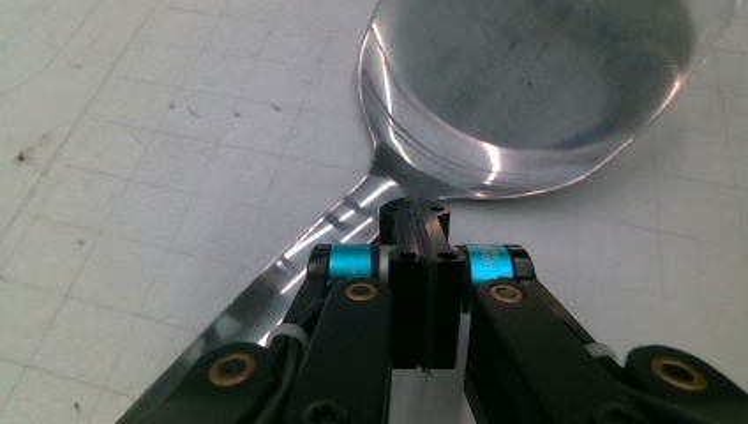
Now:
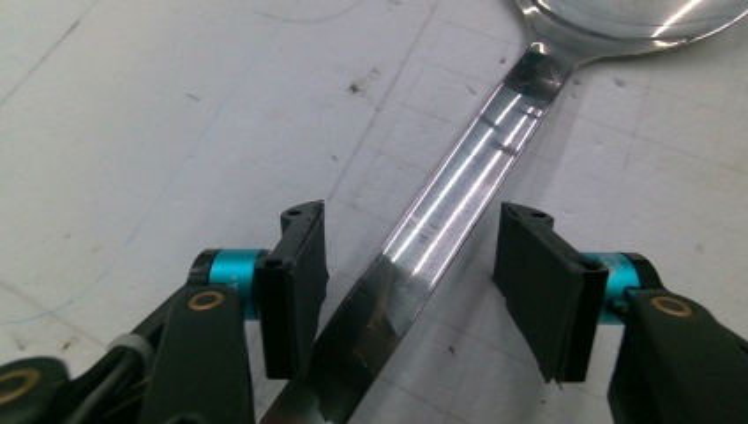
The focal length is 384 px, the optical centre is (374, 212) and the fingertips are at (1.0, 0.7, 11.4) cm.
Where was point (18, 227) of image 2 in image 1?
out of view
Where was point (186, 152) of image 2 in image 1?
out of view
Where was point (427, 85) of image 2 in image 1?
[96, 144]
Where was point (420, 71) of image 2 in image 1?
[92, 129]
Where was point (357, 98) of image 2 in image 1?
[22, 166]
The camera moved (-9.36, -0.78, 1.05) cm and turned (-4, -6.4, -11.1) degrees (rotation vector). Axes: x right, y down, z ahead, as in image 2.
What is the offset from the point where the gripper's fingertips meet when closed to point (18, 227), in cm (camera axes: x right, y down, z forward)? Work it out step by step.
Match in image 1: out of view, so can't triangulate
Depth by eye ≈ 11.9 cm
Right of the camera = (x − centre x) × depth ÷ focal length = (18 − 374) × 11.9 ÷ 384 = -11.0 cm
Down from the camera = (y − centre y) × depth ÷ focal length = (227 − 212) × 11.9 ÷ 384 = 0.5 cm
From the fingertips = (right, down, depth) − fingertips = (-11.0, 0.5, 11.9) − (1.0, 0.7, 11.4) = (-12.0, -0.2, 0.5) cm
Is that point where the fingertips would close? no
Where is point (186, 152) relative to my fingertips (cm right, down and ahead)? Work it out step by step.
Match in image 1: out of view, so can't triangulate
Depth by eye ≈ 12.6 cm
Right of the camera = (x − centre x) × depth ÷ focal length = (186 − 374) × 12.6 ÷ 384 = -6.2 cm
Down from the camera = (y − centre y) × depth ÷ focal length = (152 − 212) × 12.6 ÷ 384 = -2.0 cm
From the fingertips = (right, down, depth) − fingertips = (-6.2, -2.0, 12.6) − (1.0, 0.7, 11.4) = (-7.2, -2.7, 1.2) cm
Is that point where the fingertips would close? no
